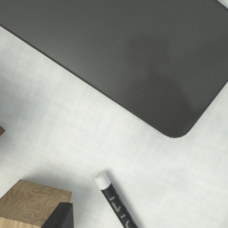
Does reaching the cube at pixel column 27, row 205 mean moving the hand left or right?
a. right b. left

b

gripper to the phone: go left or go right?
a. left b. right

a

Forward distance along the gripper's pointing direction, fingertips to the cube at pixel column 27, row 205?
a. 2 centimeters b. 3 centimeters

b

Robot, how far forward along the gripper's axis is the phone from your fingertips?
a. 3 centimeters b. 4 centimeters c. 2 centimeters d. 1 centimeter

b

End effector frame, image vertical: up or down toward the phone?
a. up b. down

a

